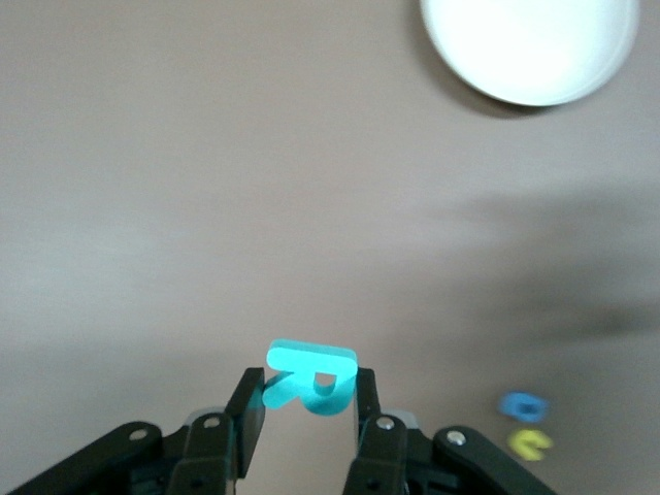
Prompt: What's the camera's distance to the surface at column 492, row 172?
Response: That's 37.6 centimeters.

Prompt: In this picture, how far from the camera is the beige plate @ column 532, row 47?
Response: About 37.3 centimeters.

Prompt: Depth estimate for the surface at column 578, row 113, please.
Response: The surface at column 578, row 113 sits about 38.3 centimeters away.

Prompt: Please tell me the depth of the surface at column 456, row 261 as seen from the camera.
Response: It's 37.0 centimeters away.

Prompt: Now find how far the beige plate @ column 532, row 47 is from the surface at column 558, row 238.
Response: It's about 18.1 centimeters.

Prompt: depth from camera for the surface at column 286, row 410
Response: It's roughly 35.5 centimeters from the lens.

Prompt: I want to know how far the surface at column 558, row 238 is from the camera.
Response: Looks like 37.6 centimeters.

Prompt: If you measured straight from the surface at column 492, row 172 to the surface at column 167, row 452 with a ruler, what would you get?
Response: Straight line: 35.5 centimeters.

